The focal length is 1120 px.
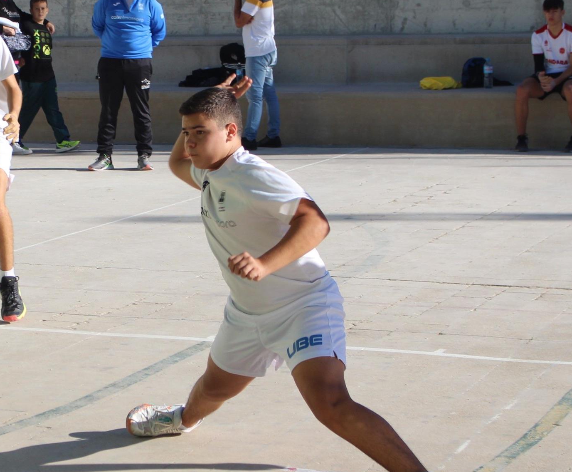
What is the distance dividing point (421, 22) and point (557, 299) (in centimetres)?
903

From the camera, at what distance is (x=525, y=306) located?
6.36m

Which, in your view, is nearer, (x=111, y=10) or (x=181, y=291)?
(x=181, y=291)

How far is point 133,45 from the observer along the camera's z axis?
11494mm

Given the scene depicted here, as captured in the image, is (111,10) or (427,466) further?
(111,10)

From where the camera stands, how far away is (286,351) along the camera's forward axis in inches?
154

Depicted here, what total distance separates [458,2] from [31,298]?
9.52 meters

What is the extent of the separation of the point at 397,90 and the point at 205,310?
7999mm

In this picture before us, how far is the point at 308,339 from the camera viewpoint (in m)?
3.85

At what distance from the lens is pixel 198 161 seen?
3.97 meters

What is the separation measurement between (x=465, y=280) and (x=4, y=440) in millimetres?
3408

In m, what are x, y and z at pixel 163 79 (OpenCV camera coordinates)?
(-1.72, -2.19, 15.60)

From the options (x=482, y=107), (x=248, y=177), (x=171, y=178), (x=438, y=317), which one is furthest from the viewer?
(x=482, y=107)

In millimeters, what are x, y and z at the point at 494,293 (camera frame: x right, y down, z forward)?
(1229, 339, 6650)

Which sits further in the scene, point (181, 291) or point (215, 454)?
point (181, 291)

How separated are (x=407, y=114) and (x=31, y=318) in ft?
26.4

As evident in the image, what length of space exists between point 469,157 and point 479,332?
6.73 meters

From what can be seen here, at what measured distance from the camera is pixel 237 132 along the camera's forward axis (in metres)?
4.03

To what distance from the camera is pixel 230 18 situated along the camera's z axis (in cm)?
1550

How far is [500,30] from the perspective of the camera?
14660 millimetres

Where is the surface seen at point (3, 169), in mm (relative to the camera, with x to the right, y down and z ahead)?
(-1609, -376, 6328)

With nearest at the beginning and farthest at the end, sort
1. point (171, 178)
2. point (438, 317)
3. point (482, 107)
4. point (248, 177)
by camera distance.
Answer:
point (248, 177)
point (438, 317)
point (171, 178)
point (482, 107)

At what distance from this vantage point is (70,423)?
15.3 ft
